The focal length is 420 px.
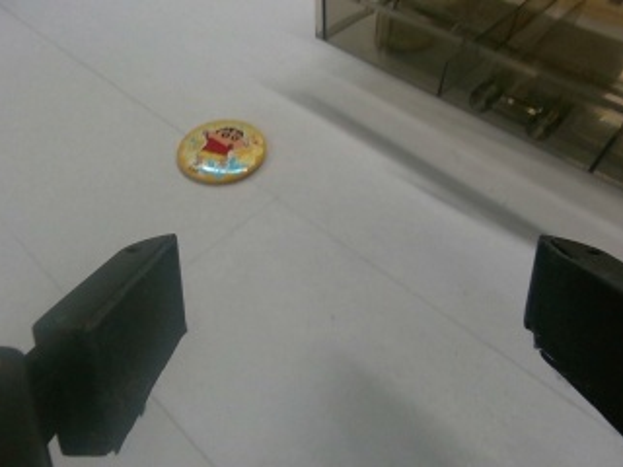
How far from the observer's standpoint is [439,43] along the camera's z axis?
7.18 inches

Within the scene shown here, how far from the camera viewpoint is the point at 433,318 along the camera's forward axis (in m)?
0.162

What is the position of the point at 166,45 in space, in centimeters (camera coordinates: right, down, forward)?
(-9.6, -12.5, 28.1)

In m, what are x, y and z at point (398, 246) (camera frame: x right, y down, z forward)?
(0.037, 0.005, 0.183)

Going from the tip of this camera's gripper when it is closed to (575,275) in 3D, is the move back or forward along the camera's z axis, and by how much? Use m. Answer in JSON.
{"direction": "back", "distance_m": 0.034}

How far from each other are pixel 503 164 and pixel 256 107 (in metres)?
0.137

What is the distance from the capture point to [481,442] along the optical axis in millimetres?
136

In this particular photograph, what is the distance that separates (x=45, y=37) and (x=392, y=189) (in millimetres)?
256

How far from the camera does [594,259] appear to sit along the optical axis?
80 millimetres

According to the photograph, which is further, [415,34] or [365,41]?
[365,41]

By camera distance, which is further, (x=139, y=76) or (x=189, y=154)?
(x=139, y=76)

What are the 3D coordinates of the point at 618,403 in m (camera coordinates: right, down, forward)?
(0.052, 0.029, 0.071)

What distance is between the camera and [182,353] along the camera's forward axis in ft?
0.498

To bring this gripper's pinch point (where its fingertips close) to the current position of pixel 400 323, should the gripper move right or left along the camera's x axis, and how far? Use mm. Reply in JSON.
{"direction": "right", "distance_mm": 23}

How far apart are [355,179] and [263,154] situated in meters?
0.047

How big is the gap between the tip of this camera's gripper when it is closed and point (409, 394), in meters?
0.063

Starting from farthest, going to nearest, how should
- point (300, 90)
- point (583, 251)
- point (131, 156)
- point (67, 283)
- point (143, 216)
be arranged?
1. point (300, 90)
2. point (131, 156)
3. point (143, 216)
4. point (67, 283)
5. point (583, 251)

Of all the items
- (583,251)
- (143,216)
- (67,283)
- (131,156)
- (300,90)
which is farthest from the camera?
(300,90)

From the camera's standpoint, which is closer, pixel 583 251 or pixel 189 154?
pixel 583 251

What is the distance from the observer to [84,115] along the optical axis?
0.232 m

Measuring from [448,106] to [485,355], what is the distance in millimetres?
151

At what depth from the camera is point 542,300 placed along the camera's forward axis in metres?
0.087

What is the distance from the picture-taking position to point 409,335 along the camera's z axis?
15.8 centimetres

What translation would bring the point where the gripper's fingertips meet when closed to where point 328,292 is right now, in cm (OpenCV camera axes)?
(-0.4, 1.7, 5.6)

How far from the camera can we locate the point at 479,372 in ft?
0.492

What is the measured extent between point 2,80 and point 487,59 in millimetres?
268

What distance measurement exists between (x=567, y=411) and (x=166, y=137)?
21.3 centimetres
